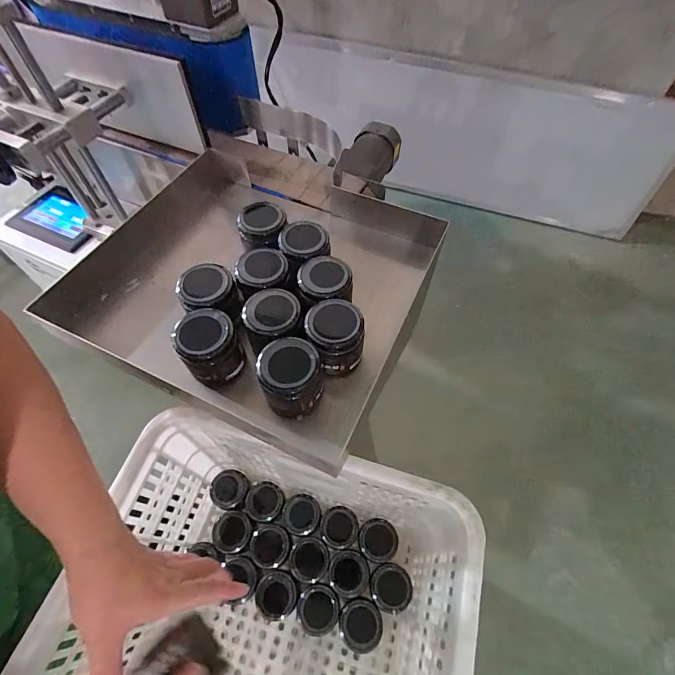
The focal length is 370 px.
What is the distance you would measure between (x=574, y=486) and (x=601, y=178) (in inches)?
43.09

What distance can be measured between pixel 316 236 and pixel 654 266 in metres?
1.482

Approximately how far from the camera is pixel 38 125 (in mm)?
558

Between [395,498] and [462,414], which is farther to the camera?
[462,414]

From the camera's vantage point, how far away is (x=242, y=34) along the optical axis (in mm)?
613

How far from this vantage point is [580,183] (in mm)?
1390

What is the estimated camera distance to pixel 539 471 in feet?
3.204

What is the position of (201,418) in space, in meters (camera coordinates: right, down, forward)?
(-0.174, 0.103, 0.478)

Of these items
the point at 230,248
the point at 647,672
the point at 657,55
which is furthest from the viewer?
the point at 657,55

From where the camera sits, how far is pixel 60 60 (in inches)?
23.48

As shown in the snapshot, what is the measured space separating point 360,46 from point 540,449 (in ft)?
4.564

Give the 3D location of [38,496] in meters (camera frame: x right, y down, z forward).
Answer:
(-0.238, 0.127, 0.297)

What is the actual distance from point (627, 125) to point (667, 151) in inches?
5.91

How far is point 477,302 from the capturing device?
4.365ft

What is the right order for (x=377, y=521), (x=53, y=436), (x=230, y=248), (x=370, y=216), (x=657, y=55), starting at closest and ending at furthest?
(x=53, y=436)
(x=370, y=216)
(x=377, y=521)
(x=230, y=248)
(x=657, y=55)

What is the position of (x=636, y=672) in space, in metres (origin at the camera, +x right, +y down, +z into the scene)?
(0.640, 0.716, 0.801)

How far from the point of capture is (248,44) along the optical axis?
2.007ft

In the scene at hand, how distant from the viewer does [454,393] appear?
1109 mm

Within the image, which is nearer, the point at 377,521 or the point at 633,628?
the point at 377,521

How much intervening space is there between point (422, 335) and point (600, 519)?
2.401ft

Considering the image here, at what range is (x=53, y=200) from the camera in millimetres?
827

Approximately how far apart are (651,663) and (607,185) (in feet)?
4.594

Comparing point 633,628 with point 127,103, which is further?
point 633,628
